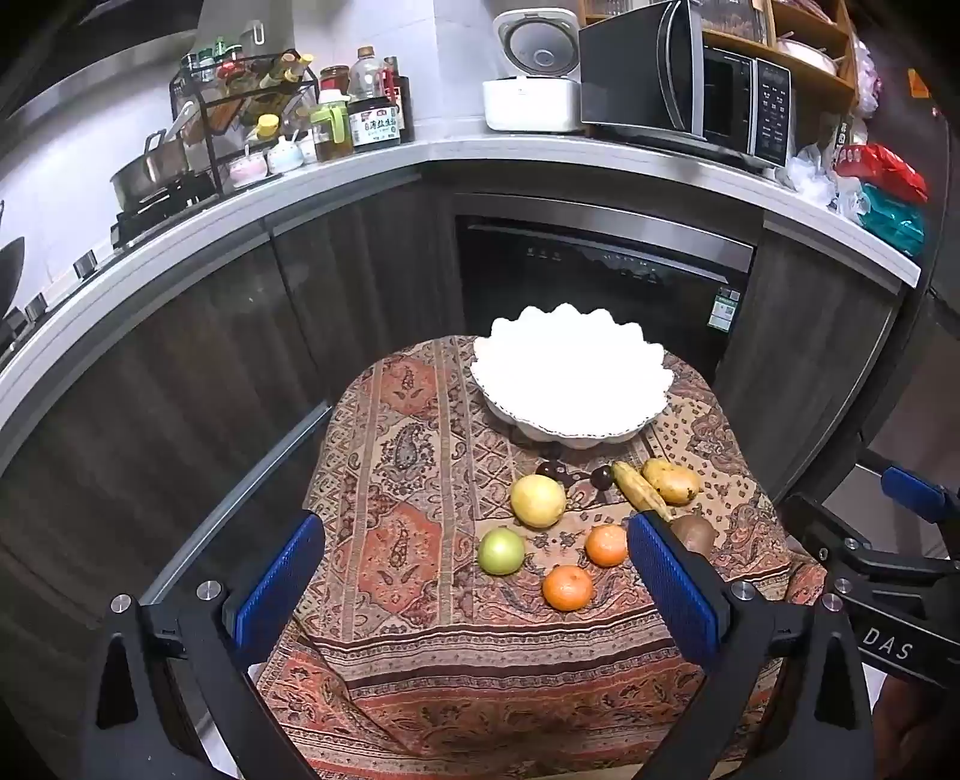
- How much jaw opening does the green fruit @ (501,551) require in cm? Number only.
= 4.7
- How much distance lies between the patterned cloth @ (408,540) and the yellow round fruit @ (537,500), point to point in cm? Number only.
= 14.9
- Depth estimate for the patterned cloth, please. Answer in cm. Number only.
= 38.8
